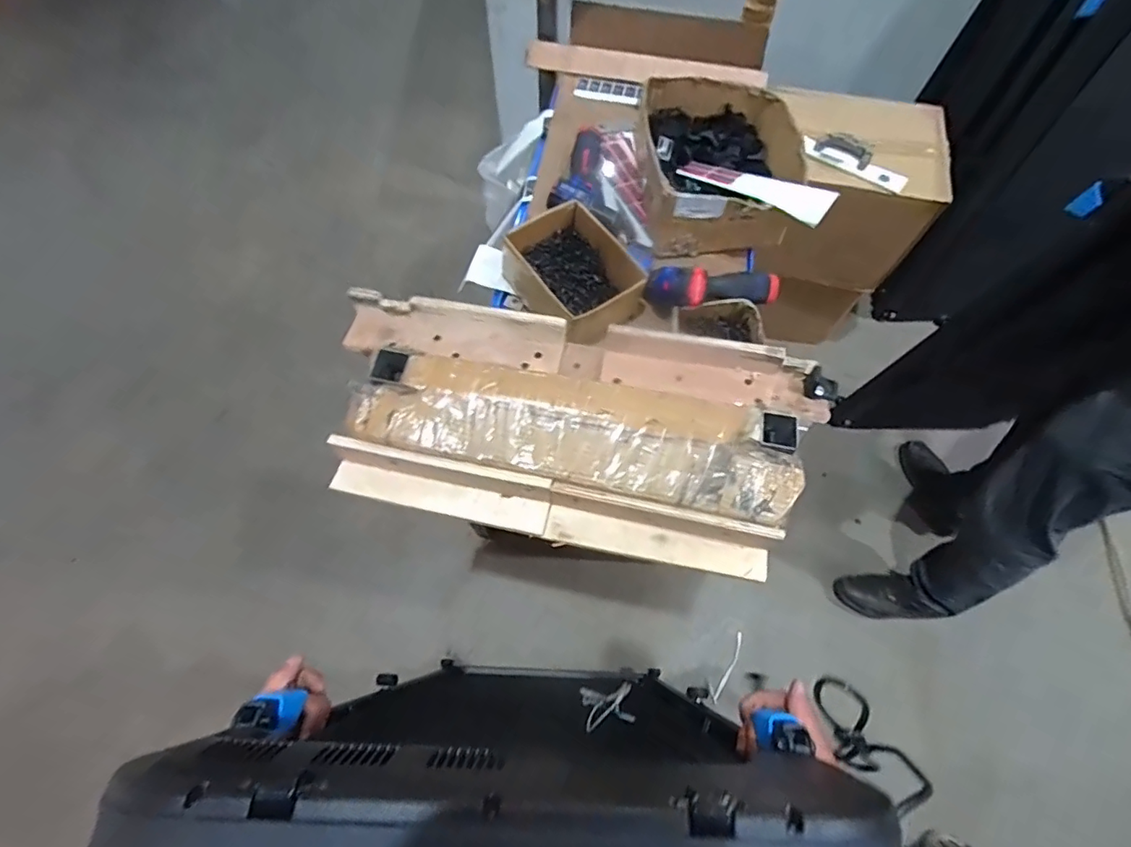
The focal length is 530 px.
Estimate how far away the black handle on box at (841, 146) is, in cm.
112.4
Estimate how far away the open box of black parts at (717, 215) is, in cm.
95.6
